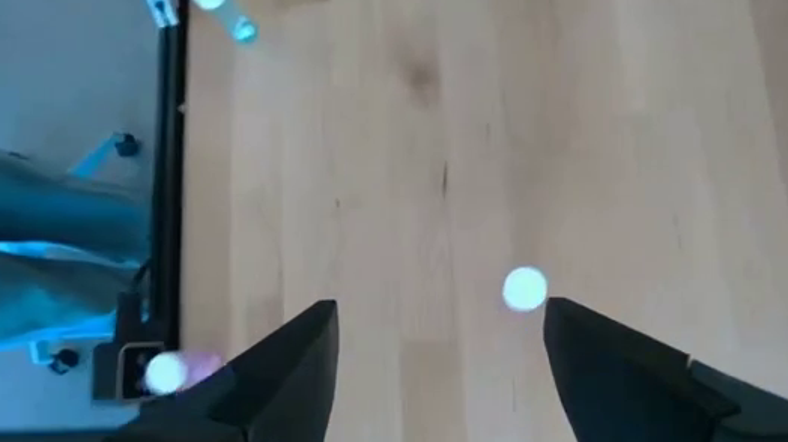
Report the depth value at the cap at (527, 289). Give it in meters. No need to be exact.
0.30

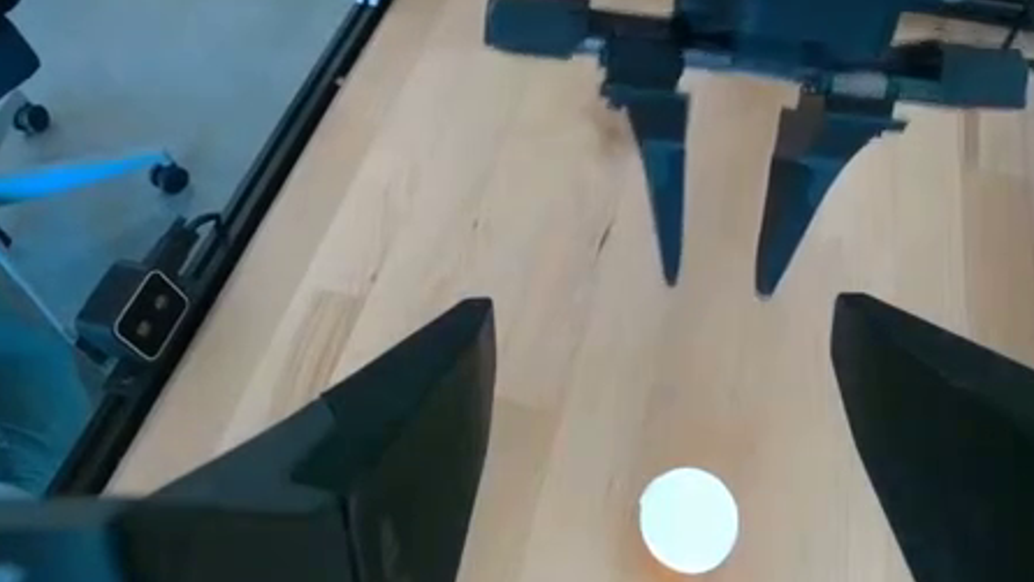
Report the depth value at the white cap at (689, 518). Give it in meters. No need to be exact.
0.35

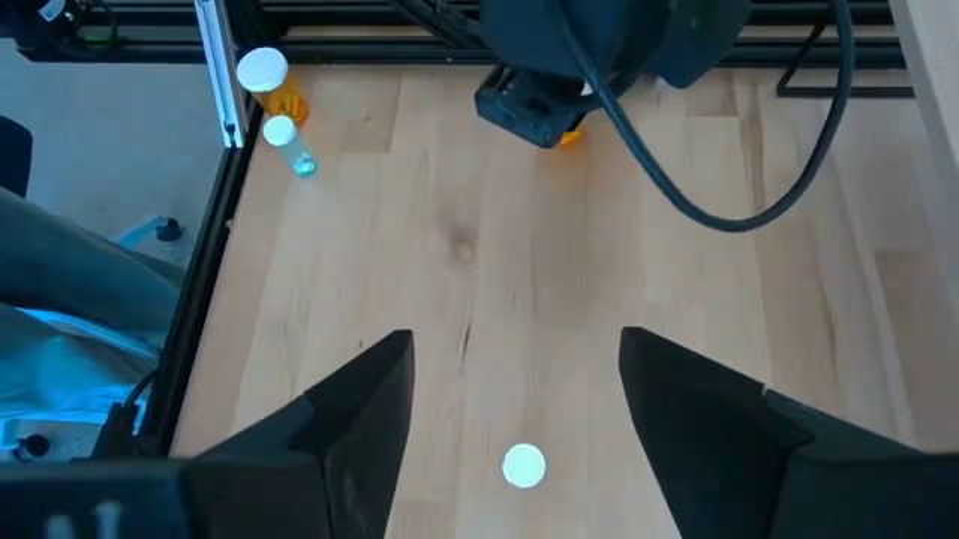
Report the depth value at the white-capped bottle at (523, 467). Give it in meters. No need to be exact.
0.30

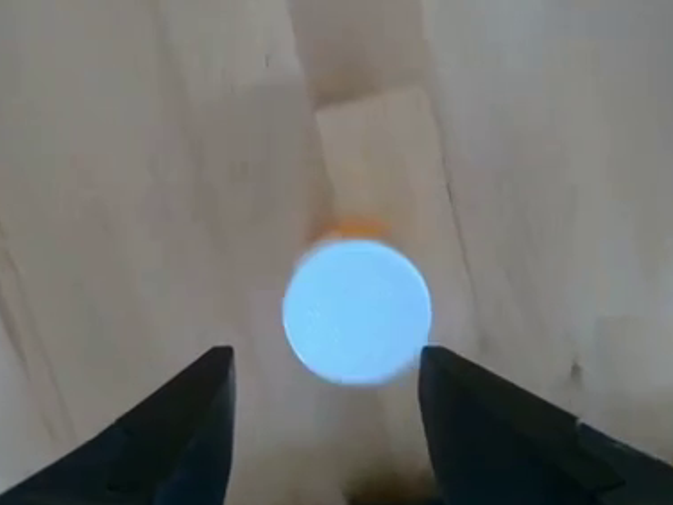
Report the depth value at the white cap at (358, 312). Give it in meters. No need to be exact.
0.18

